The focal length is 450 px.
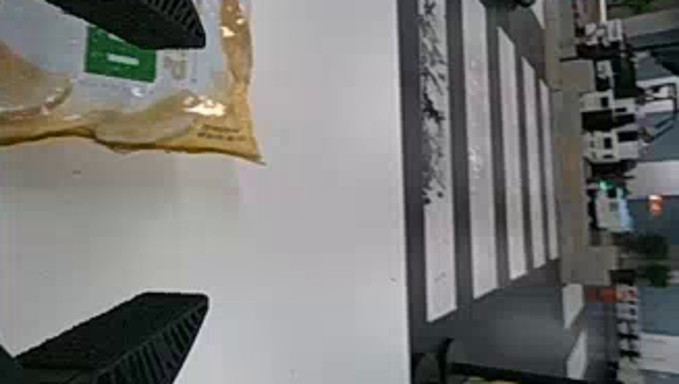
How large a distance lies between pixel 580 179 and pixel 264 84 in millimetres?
7398

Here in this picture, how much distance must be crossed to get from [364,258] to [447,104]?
242.0cm

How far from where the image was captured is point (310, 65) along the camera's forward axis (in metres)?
0.430

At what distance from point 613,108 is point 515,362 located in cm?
637.0

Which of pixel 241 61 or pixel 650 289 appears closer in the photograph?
pixel 241 61

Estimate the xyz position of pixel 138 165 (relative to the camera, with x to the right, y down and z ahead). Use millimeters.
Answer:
(-124, -17, 286)

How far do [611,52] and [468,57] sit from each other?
18.676ft

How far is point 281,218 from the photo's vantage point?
1.276 ft

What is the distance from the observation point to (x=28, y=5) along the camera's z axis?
0.603 ft

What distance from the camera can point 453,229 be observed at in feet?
8.957

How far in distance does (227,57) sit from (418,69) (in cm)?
229.3

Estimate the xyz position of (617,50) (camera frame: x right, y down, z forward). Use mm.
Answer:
(4800, -2434, 7310)

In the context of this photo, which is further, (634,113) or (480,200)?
(634,113)

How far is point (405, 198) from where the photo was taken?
223.4cm

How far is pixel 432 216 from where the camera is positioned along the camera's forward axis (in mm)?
2483

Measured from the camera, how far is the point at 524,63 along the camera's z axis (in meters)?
4.689

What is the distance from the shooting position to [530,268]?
441.5 centimetres

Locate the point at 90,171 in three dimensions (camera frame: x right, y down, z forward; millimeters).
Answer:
(-139, -12, 261)

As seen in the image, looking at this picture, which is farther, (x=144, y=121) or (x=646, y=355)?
(x=646, y=355)

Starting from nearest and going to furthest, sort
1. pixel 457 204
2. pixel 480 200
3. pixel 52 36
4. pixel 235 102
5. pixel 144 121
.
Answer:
pixel 52 36 < pixel 144 121 < pixel 235 102 < pixel 457 204 < pixel 480 200

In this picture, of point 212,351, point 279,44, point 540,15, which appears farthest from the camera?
point 540,15

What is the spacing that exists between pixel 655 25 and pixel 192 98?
1551.9 centimetres

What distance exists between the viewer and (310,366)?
16.17 inches
